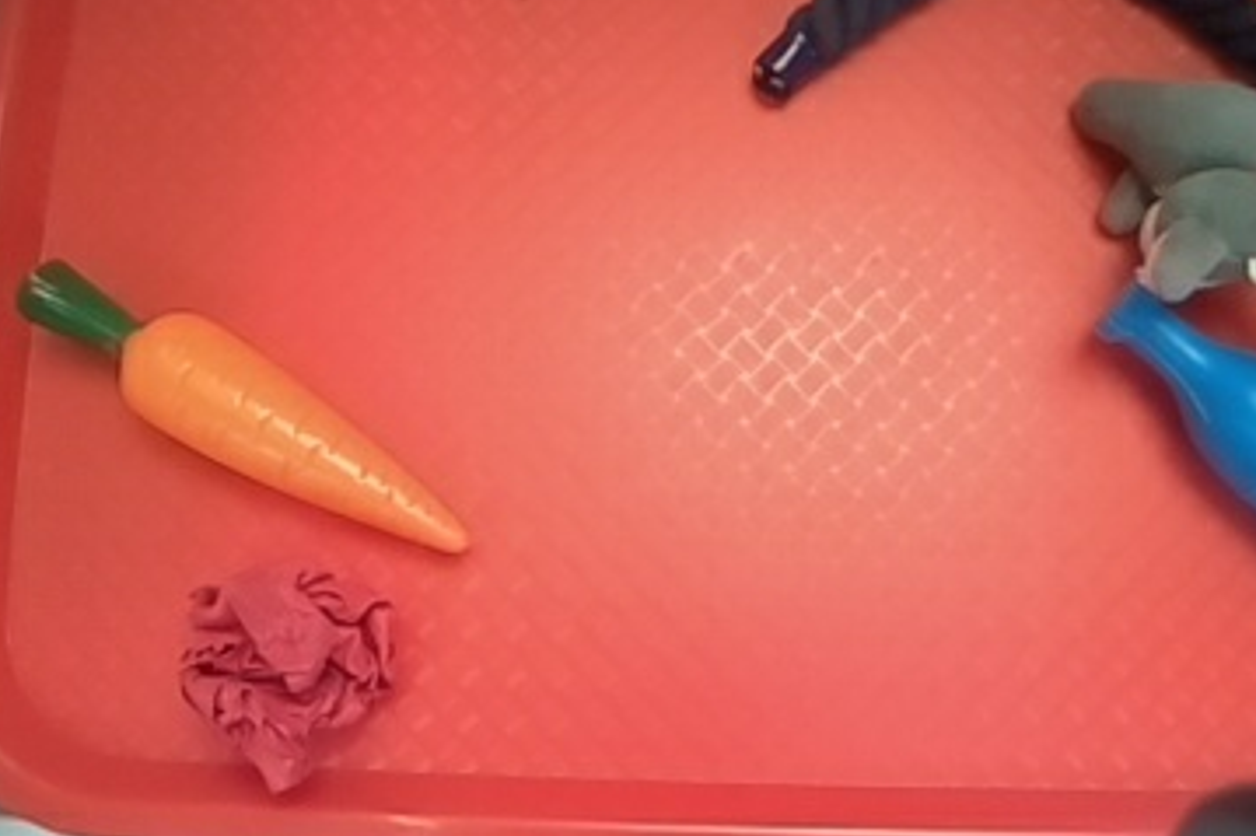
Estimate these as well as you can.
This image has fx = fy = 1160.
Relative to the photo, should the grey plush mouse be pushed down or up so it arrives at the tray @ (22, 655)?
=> down
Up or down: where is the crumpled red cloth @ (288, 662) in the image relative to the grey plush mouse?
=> down
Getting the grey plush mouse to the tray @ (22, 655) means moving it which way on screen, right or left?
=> left
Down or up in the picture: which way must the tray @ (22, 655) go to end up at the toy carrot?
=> up
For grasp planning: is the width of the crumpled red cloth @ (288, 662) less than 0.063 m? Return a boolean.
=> True
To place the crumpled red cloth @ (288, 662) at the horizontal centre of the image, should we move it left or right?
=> right
